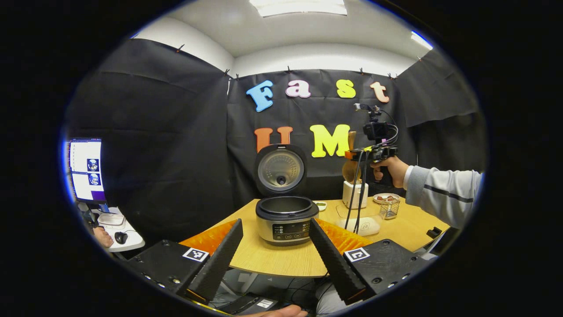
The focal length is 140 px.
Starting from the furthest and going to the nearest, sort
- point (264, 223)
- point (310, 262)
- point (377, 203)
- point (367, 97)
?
point (367, 97) → point (377, 203) → point (264, 223) → point (310, 262)

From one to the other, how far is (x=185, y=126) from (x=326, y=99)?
43.86 inches

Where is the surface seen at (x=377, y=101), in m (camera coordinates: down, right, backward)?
(-0.573, 0.853, -0.908)

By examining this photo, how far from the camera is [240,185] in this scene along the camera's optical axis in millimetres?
1124

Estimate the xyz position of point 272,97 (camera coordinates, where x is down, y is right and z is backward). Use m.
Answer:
(-0.619, -0.062, -1.122)

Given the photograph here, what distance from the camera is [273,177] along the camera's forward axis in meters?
0.62

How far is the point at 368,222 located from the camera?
0.42m

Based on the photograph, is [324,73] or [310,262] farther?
[324,73]

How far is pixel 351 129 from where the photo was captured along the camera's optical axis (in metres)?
1.00

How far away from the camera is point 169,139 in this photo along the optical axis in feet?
2.15

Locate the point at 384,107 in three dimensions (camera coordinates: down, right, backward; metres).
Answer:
(-0.509, 0.897, -0.882)

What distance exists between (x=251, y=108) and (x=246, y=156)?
487 millimetres

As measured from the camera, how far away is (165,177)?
622mm

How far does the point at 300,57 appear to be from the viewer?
3.809 ft

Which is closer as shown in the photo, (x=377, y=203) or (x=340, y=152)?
(x=377, y=203)

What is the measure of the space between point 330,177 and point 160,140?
1.19 meters

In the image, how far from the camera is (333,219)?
0.58 metres

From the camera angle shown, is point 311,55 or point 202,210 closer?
point 202,210

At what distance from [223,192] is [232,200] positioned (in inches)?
5.08

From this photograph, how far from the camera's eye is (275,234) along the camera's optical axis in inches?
14.93

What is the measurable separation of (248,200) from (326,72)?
1.50 meters

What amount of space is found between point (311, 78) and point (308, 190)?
1121 millimetres

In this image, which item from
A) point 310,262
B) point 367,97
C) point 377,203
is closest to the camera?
point 310,262
